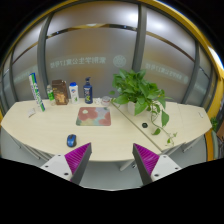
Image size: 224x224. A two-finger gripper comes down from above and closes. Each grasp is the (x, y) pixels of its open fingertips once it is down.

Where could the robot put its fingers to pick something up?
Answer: [[66, 141], [78, 138]]

